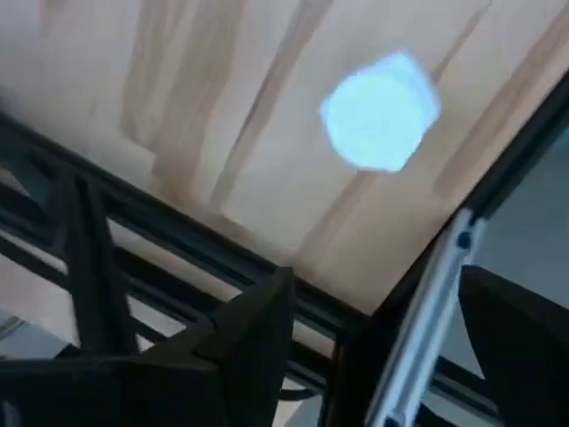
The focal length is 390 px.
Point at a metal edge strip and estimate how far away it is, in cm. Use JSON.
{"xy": [433, 308], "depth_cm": 25.0}
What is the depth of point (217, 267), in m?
0.284
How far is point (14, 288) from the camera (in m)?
0.327
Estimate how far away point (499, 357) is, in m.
0.084
